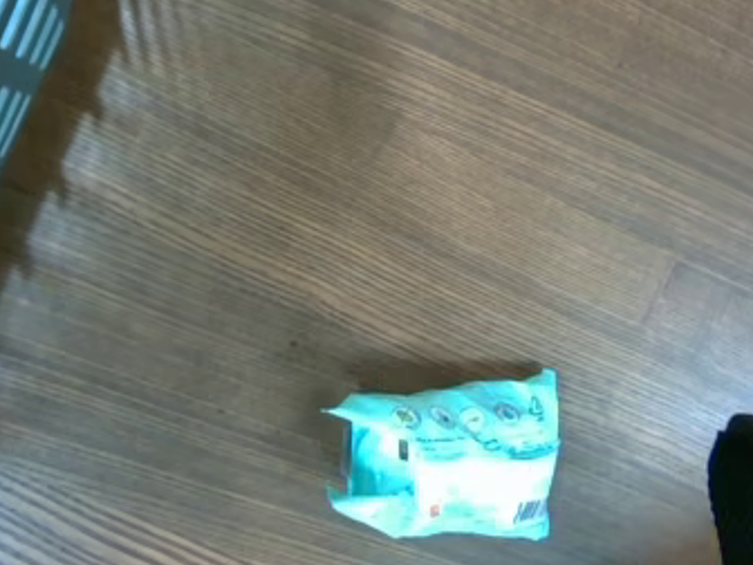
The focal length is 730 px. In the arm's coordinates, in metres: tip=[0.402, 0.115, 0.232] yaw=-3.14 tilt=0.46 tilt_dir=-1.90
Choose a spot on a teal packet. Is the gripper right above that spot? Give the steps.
Teal packet: at (449, 458)
Going straight down, the gripper lands at: (266, 260)
Offset right in the picture ~ 0.077 m
Offset up in the picture ~ -0.081 m
Picture right, in the arm's axes = (cos(yaw), sin(yaw)) = (cos(-3.14), sin(-3.14)) = (-1.000, -0.002)
Picture up, in the arm's axes = (-sin(yaw), cos(yaw)) = (0.002, -1.000)
Move = offset right * picture right + offset up * picture up = 0.077 * (-1.000, -0.002) + (-0.081) * (0.002, -1.000) = (-0.077, 0.081) m
Target = tip + move = (0.402, 0.115) + (-0.077, 0.081) = (0.325, 0.196) m
Distance to move = sqrt((-0.077)**2 + 0.081**2) = 0.112 m
Lined up (within 0.02 m)? 0.112 >= 0.02, so no
